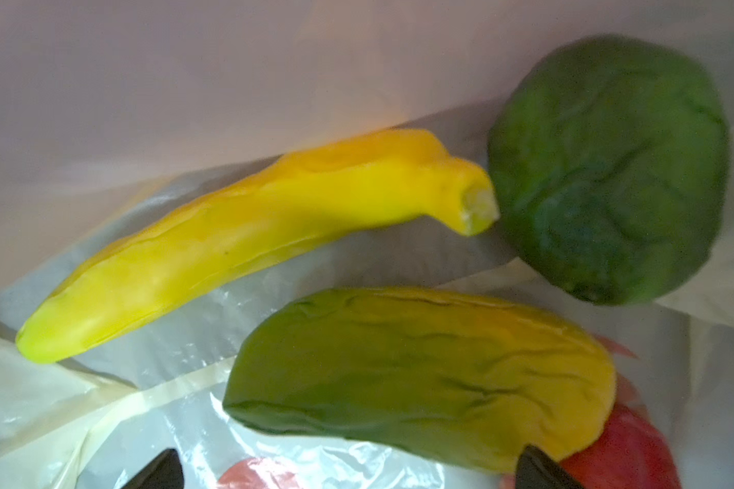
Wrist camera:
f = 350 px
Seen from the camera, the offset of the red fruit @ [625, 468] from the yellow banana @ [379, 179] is 78 millimeters right, 86 millimeters down and 1 millimeter back.
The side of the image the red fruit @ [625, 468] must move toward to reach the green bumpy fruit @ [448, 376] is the left.
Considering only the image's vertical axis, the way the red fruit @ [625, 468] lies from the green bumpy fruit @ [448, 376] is down.
